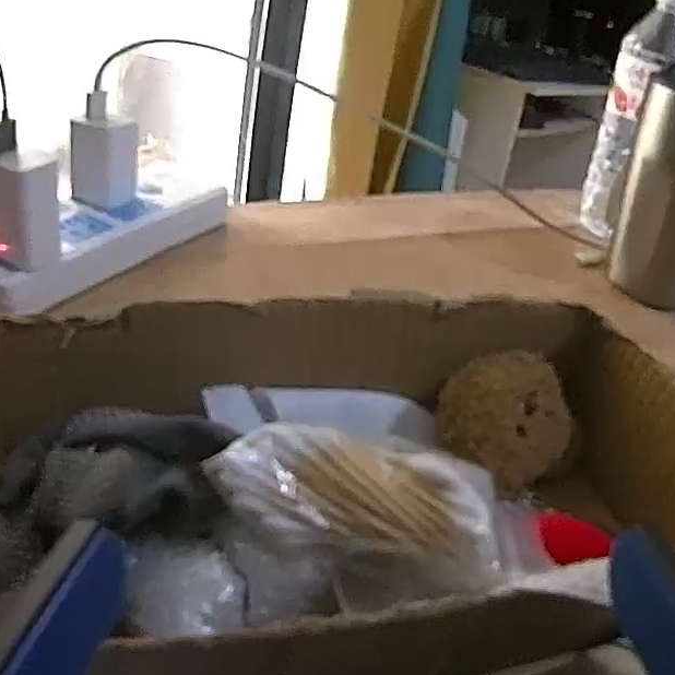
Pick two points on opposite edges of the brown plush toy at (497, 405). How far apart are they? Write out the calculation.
Actual span ≈ 5.4 cm
Endpoints: (457, 371), (561, 460)
Apparent span = √((561 - 457)² + (460 - 371)²) = 137 px
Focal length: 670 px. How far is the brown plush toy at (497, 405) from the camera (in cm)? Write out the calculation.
Depth = focal length × actual span / apparent span = 670 × 5.4 / 137 = 26.4 cm
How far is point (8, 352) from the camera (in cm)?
21.0
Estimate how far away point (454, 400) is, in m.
0.247
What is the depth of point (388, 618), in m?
0.138
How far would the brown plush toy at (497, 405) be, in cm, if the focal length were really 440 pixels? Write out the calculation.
Depth = focal length × actual span / apparent span = 440 × 5.4 / 137 = 17.3 cm
